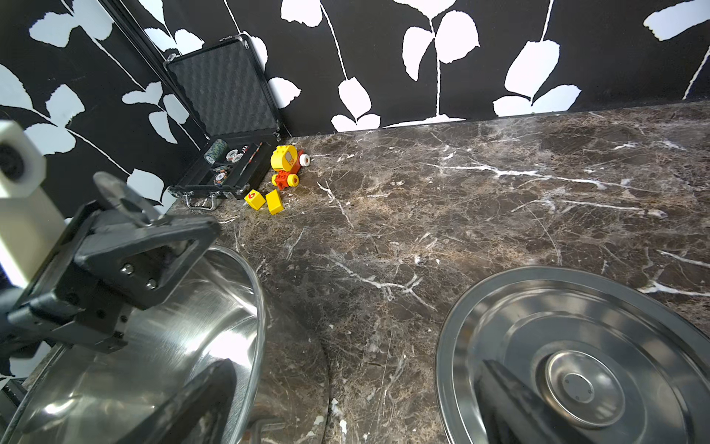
The flat lid located at (576, 346), left of the hand or right of it?
Answer: right
Report the distance the flat lid located at (576, 346) lies ahead of the fingertips along the gripper's heading.
Answer: 4.6 inches
